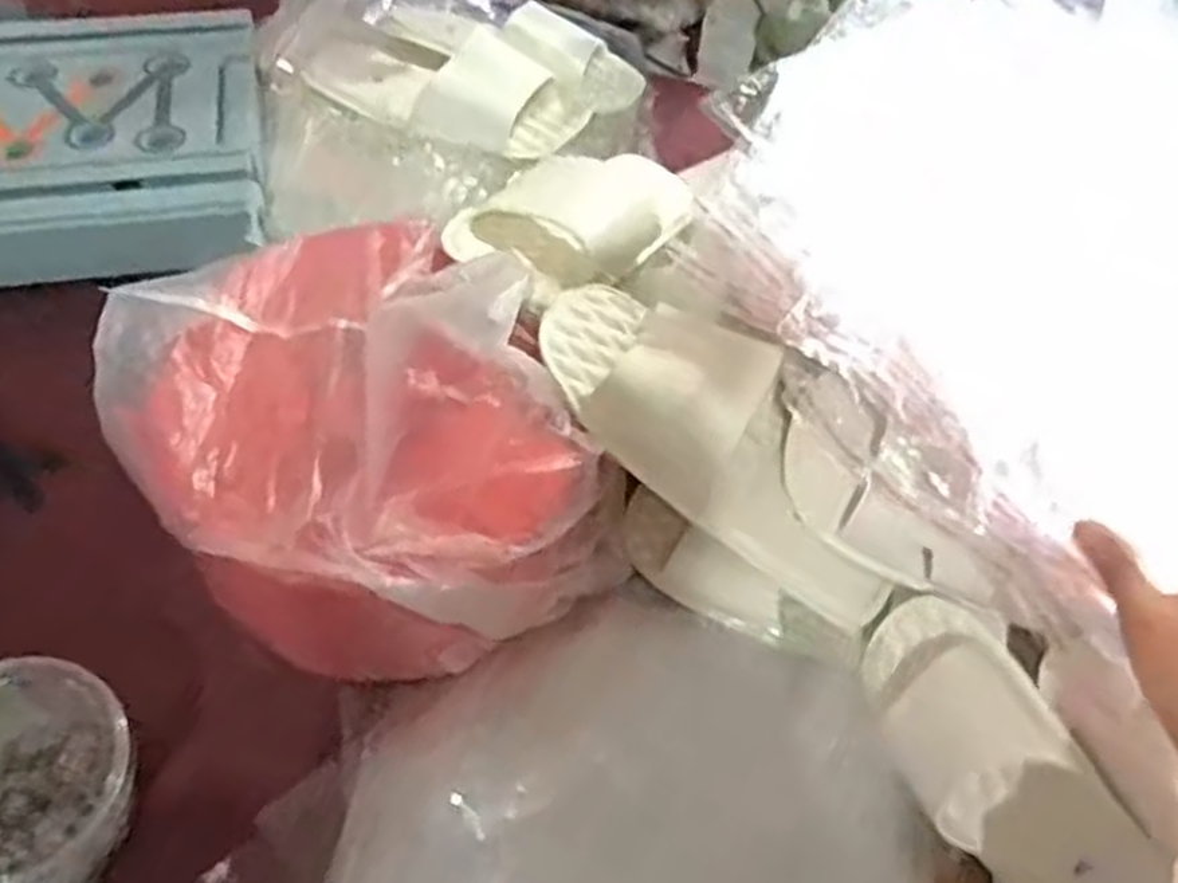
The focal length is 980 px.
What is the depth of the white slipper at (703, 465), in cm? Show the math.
Edge pixels: (548, 308), (891, 591)
Real size parallel to the image plane ≈ 27.2 cm
Size in pixels = sqrt((891 - 548)^2 + (591 - 308)^2) = 445 px
Depth = focal length * real size / size in pixels = 980 * 27.2 / 445 = 59.9 cm
